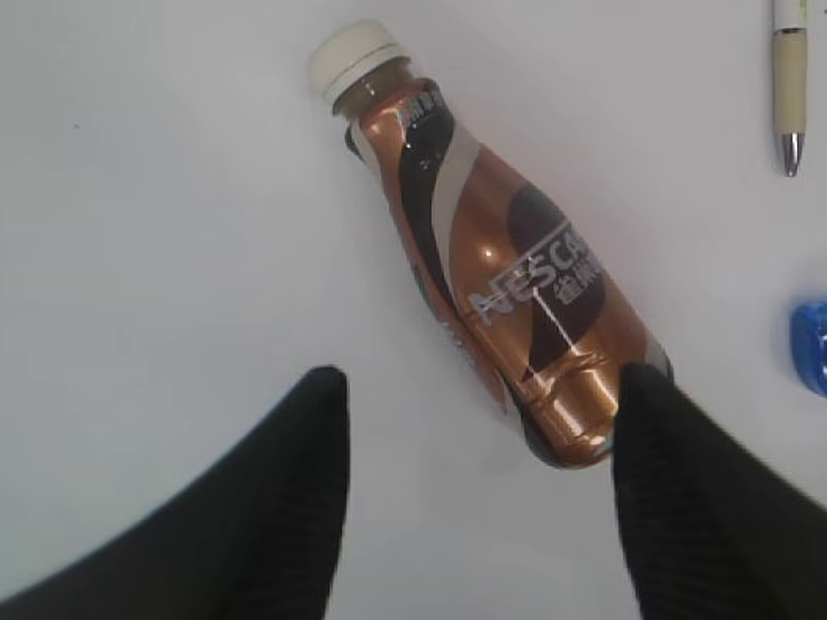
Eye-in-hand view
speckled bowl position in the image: can't see any speckled bowl
TCP approach offset of the coffee at (488, 273): 12.0cm
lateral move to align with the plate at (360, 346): plate not visible
